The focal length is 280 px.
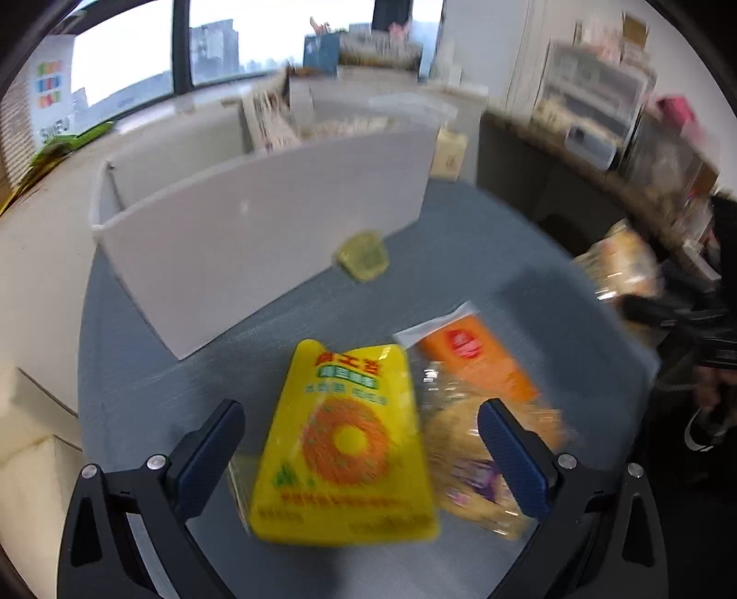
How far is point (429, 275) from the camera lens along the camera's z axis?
0.256m

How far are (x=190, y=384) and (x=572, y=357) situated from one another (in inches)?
12.66

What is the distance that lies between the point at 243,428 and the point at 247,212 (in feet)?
0.387

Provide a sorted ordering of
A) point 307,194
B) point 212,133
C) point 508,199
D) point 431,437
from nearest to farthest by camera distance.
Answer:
point 431,437 → point 307,194 → point 212,133 → point 508,199

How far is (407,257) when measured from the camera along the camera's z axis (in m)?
0.268

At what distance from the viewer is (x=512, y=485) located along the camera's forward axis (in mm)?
73

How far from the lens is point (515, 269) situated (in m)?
0.280

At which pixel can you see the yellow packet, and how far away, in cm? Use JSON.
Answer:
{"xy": [345, 443], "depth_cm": 12.8}

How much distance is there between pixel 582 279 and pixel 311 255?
13.53 inches

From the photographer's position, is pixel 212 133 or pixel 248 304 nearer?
pixel 248 304

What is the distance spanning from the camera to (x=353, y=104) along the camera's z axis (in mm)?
272

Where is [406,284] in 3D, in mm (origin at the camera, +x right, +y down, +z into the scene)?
(37, -30, 245)

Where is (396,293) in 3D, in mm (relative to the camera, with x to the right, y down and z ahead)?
(27, -22, 237)

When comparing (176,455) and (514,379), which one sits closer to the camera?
(176,455)

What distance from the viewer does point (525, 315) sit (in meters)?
0.238

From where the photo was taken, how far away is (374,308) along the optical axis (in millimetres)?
224

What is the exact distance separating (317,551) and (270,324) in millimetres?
159

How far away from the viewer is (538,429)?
0.446 ft
